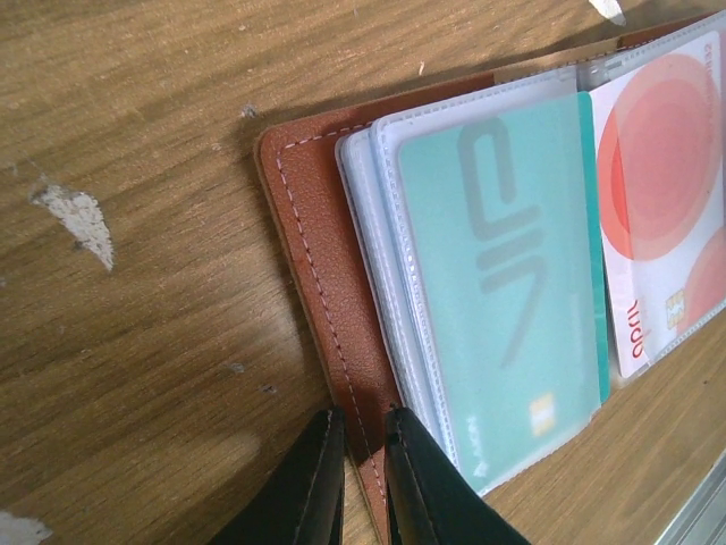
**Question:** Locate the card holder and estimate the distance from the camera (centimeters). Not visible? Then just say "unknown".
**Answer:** (311, 237), 8.3 cm

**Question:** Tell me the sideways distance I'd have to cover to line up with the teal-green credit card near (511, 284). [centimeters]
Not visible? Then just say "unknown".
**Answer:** Something like 3.3 cm to the right.

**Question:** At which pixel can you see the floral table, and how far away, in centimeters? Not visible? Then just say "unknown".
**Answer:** unknown

